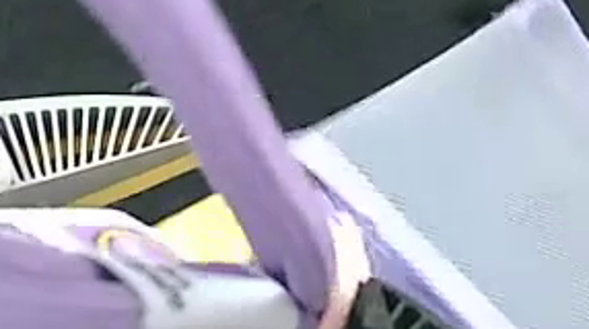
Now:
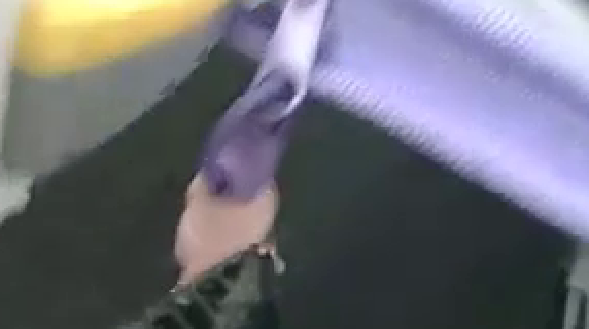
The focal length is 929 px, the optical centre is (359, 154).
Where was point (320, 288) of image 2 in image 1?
hidden
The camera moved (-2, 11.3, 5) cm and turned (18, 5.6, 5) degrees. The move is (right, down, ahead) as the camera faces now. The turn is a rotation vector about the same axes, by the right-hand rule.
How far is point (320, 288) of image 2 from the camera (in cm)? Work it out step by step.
Same point in image 1: hidden, so can't triangulate
Depth by eye ≈ 27.3 cm
